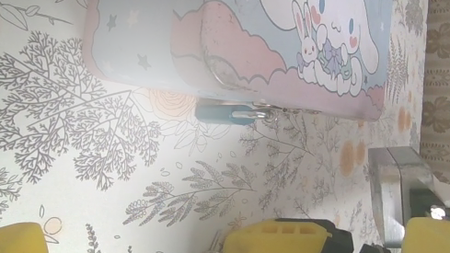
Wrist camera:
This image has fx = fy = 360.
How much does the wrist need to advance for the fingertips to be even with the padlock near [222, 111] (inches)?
4.1 inches
